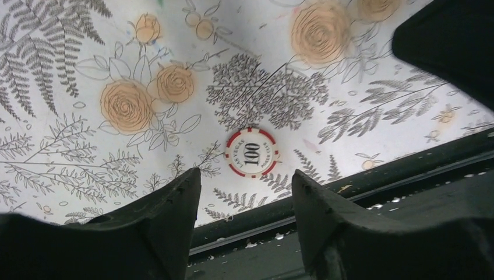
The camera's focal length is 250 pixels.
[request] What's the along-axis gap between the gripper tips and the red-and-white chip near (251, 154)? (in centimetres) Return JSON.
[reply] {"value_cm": 3.6}
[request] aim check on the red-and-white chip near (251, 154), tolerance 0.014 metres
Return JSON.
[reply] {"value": false}
